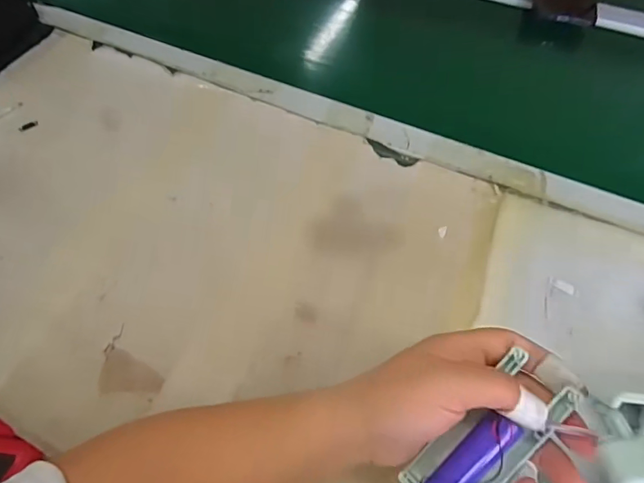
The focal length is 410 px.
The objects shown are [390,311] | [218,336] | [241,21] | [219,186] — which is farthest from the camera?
[241,21]

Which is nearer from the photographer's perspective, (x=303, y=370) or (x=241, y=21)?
(x=303, y=370)

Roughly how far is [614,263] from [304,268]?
0.899 feet

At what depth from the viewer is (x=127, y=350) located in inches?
13.40

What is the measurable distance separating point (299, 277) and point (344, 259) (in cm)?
4.6

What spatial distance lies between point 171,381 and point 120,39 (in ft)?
1.442

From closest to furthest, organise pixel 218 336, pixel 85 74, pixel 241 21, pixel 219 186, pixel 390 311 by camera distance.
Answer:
pixel 218 336 → pixel 390 311 → pixel 219 186 → pixel 85 74 → pixel 241 21

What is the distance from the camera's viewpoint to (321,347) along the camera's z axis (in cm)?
35.8

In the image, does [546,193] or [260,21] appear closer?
[546,193]

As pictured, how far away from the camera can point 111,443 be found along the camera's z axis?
0.249m

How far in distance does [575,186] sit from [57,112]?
1.909 ft

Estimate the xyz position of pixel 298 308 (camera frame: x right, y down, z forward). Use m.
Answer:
(-0.024, 0.058, 0.367)

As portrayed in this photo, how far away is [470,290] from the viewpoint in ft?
1.295

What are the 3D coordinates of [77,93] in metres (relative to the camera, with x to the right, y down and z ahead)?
(-0.308, -0.187, 0.470)

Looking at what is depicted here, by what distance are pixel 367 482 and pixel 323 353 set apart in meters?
0.094

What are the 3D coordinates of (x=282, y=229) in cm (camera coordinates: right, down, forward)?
(-4.1, -1.3, 39.9)

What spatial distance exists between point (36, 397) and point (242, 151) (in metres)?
0.302

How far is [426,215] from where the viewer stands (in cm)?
42.7

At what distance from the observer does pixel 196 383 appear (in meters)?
0.331

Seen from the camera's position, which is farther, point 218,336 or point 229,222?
point 229,222

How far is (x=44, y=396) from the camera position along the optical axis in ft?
1.038

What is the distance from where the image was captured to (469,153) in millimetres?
473

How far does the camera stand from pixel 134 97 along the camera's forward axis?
0.479 m
